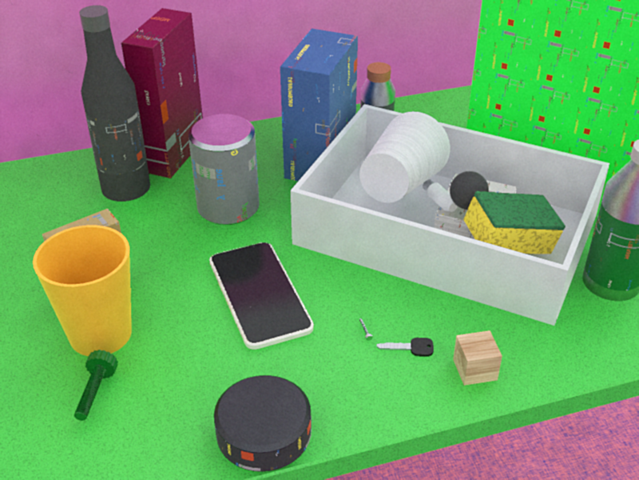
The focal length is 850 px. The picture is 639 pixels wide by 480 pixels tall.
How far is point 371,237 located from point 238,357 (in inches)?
7.61

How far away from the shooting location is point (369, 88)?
1.074 meters

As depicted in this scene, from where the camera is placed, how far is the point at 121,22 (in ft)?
3.810

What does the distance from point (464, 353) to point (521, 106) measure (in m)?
0.392

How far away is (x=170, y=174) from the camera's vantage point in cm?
106.4

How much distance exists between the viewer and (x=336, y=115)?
3.325ft

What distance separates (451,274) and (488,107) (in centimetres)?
28.9

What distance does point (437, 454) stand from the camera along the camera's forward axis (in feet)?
5.172

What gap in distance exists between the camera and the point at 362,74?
132.8 centimetres

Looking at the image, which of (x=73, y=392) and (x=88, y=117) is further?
(x=88, y=117)

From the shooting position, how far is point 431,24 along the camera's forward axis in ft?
4.296

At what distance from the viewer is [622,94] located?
97.7 cm

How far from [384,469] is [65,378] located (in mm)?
866

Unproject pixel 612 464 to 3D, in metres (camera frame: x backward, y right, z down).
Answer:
(-1.557, 0.534, 0.409)

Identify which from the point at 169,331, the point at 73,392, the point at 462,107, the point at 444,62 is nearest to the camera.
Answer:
the point at 73,392

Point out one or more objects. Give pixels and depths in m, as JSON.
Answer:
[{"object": "cup", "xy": [404, 157], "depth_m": 0.907}, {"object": "bottle", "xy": [112, 113], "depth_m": 0.955}, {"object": "key", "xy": [414, 346], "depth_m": 0.842}, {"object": "can", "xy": [224, 168], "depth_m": 0.941}]

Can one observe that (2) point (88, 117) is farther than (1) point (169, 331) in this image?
Yes

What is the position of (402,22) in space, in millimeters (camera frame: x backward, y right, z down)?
(-1291, 125, -330)
